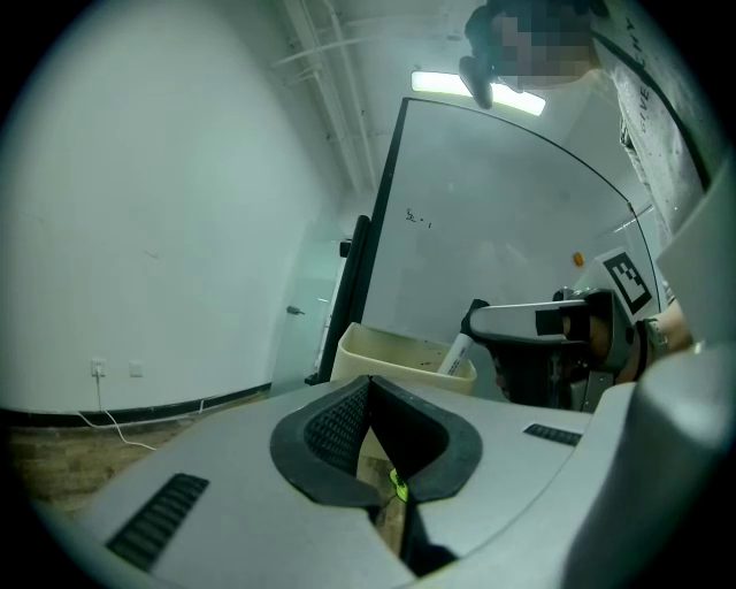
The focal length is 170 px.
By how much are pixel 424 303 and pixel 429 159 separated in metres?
0.303

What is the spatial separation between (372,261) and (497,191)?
0.983 ft

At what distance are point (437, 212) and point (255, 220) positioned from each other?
1.543 meters

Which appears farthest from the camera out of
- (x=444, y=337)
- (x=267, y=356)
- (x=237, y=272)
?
(x=267, y=356)

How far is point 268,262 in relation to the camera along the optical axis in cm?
150.5

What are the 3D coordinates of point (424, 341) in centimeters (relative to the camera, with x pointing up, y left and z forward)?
(-4.9, -5.9, 17.0)

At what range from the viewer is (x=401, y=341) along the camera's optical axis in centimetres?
17.1

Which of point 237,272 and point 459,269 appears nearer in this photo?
point 459,269

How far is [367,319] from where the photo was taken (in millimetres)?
234

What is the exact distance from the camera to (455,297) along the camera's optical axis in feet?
0.758

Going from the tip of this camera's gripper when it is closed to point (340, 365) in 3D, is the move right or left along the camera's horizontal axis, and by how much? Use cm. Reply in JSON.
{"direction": "left", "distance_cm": 2.8}

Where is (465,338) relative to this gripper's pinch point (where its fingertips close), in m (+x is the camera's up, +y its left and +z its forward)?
(0.014, -0.077, 0.027)

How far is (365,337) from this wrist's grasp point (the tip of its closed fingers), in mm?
66

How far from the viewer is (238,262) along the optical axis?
120.9 cm

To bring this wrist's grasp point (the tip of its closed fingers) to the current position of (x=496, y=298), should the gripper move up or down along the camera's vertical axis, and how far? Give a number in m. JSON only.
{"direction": "up", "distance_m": 0.045}

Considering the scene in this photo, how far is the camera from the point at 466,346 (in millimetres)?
135

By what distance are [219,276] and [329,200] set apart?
176.0cm

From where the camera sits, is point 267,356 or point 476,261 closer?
point 476,261

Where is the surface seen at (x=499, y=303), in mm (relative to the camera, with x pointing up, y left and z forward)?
(-15, -199, 224)

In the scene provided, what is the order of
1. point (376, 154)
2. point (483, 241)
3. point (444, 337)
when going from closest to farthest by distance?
point (444, 337), point (483, 241), point (376, 154)

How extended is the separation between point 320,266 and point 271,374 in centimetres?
143.4

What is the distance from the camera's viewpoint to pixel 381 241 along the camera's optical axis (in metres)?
0.259

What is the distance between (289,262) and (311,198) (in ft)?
2.733

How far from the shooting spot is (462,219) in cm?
25.9

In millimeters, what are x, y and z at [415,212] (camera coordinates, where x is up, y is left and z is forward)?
(134, -80, 267)

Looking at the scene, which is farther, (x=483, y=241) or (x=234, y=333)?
(x=234, y=333)

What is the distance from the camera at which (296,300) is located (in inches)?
73.60
